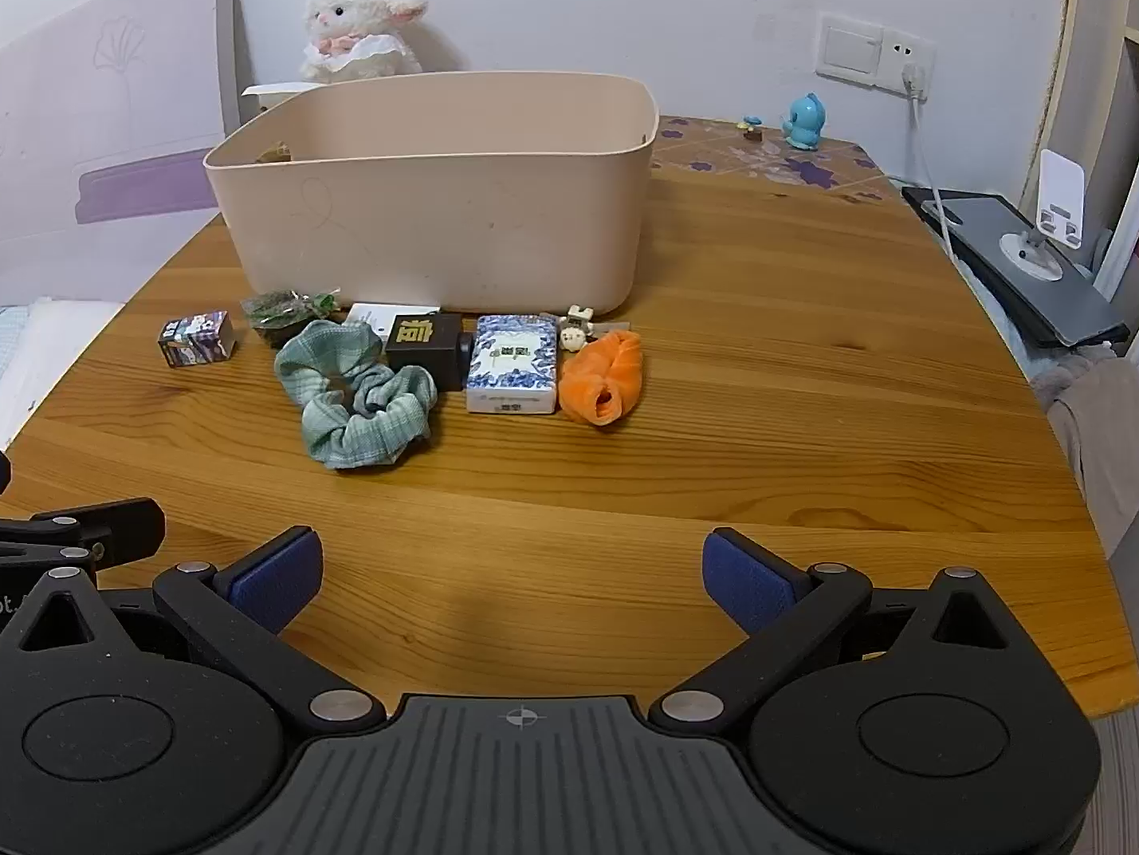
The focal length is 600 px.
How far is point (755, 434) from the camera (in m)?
0.313
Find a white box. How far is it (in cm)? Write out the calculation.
Pixel: (513, 355)
Opposite edges: (471, 363), (556, 365)
Apparent size = √((556 − 471)² + (365 − 363)²) = 85 px
Actual size ≈ 4.7 cm
Depth = focal length × actual size ÷ apparent size = 600 × 4.7 ÷ 85 = 33.2 cm
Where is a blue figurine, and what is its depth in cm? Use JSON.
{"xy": [805, 120], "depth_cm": 61.2}
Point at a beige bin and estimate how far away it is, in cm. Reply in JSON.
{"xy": [437, 189], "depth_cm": 31.5}
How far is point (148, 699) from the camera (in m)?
0.051
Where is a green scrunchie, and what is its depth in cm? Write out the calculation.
Pixel: (389, 401)
Opposite edges: (302, 413), (416, 365)
Apparent size = √((416 − 302)² + (413 − 365)²) = 124 px
Actual size ≈ 6.7 cm
Depth = focal length × actual size ÷ apparent size = 600 × 6.7 ÷ 124 = 32.4 cm
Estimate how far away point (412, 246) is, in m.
0.347
